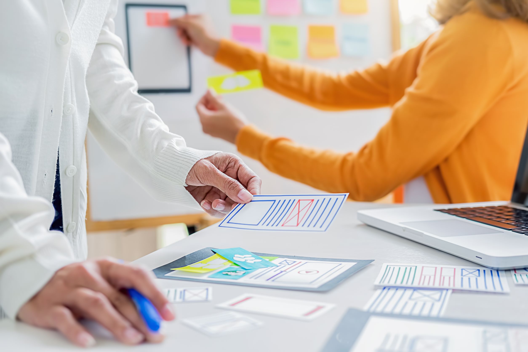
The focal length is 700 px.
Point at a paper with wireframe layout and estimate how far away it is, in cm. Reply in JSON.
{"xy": [443, 277], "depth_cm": 75.4}
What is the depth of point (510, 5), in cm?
119.5
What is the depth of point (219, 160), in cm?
90.9
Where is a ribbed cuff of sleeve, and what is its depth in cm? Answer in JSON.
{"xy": [177, 173], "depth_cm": 91.0}
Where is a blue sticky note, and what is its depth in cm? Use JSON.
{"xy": [244, 258], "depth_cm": 82.7}
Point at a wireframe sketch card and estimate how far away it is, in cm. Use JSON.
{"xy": [262, 275], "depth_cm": 76.7}
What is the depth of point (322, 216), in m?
0.774
